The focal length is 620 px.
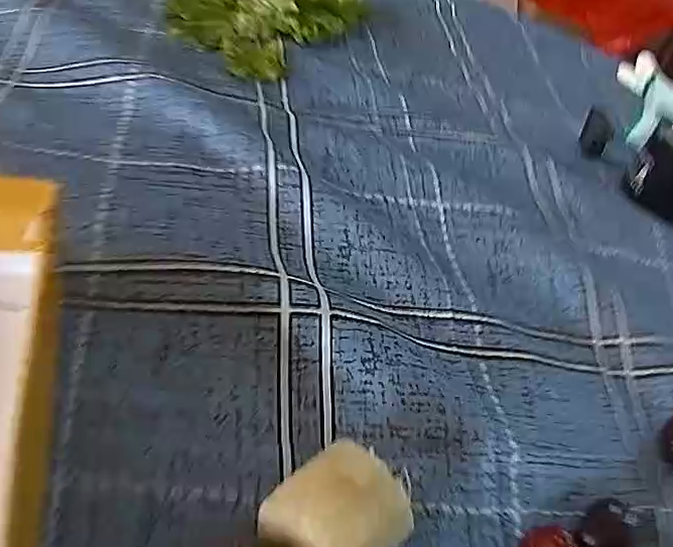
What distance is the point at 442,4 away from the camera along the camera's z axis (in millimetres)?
522

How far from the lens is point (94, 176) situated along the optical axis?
0.822ft

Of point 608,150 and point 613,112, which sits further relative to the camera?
point 613,112

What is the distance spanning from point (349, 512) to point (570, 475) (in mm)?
112

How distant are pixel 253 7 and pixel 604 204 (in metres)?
0.260

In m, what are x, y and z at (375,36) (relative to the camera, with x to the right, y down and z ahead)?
(0.031, -0.179, 0.441)

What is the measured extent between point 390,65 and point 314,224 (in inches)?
7.78

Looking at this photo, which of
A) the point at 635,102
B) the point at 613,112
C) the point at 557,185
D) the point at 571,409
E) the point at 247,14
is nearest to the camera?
the point at 571,409

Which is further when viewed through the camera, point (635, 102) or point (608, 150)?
point (635, 102)

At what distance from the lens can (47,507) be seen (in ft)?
0.509

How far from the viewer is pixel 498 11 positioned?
0.554 meters

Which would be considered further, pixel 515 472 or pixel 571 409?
pixel 571 409

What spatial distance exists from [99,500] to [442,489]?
0.112 metres

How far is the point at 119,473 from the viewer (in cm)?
16.9

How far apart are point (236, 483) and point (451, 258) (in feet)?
0.483

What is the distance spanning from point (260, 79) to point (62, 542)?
27.6 cm

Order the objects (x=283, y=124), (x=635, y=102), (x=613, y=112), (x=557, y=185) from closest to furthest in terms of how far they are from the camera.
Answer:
(x=283, y=124) < (x=557, y=185) < (x=613, y=112) < (x=635, y=102)

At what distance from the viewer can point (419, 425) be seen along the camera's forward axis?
0.211m

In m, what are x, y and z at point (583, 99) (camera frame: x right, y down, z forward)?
(0.207, -0.154, 0.481)

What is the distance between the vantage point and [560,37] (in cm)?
56.6

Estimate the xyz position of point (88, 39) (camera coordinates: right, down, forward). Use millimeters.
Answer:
(-143, -147, 334)

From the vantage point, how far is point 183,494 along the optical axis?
171 mm

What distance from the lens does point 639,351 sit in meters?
0.279
